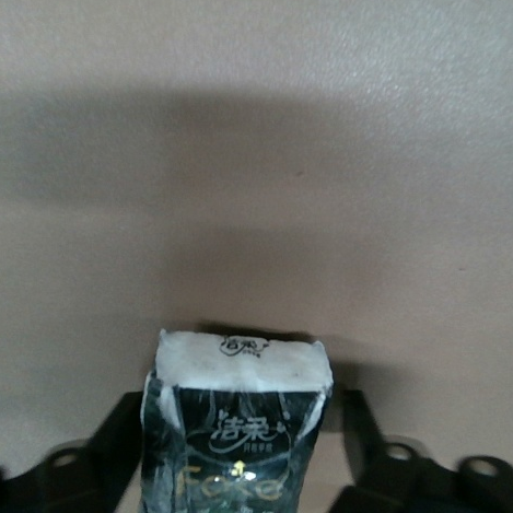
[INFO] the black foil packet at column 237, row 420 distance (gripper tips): 5.8cm
